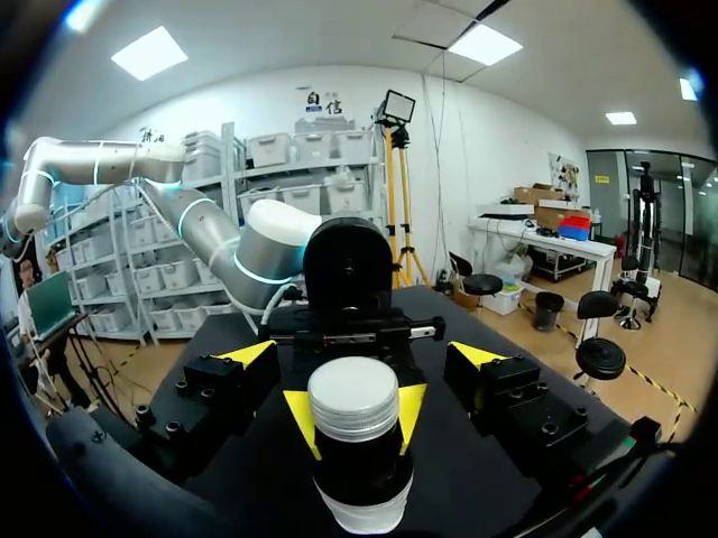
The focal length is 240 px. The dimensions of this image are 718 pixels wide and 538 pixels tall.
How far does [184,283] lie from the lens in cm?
144.4

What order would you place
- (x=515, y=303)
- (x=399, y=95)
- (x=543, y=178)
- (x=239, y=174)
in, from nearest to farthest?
1. (x=399, y=95)
2. (x=239, y=174)
3. (x=515, y=303)
4. (x=543, y=178)

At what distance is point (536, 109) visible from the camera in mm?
2383

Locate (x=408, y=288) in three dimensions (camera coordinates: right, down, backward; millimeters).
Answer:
(138, 77, -721)

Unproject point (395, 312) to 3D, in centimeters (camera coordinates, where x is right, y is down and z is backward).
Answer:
(2.5, 3.9, -18.9)

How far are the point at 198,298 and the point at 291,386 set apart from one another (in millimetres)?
2043

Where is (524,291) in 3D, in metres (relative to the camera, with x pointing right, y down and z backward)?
(1.800, 0.318, -2.206)

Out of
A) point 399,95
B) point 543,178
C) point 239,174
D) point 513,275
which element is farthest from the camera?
point 543,178

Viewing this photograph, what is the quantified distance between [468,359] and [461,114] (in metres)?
3.014

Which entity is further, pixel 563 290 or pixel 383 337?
pixel 563 290

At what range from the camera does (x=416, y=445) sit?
218mm

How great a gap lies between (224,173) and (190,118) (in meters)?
1.118

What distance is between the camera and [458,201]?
2.448 meters

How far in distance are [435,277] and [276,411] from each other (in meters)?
2.507

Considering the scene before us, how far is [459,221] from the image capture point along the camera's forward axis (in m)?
2.508

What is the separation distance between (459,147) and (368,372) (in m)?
2.823

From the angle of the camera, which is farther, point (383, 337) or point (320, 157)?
point (320, 157)

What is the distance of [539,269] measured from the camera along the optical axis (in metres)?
2.569

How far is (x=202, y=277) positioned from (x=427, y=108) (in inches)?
107.76

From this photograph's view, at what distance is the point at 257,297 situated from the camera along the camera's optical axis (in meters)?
0.317

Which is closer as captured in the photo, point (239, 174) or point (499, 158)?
point (239, 174)

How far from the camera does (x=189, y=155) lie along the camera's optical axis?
1.268m

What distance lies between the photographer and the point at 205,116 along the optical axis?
161.2cm
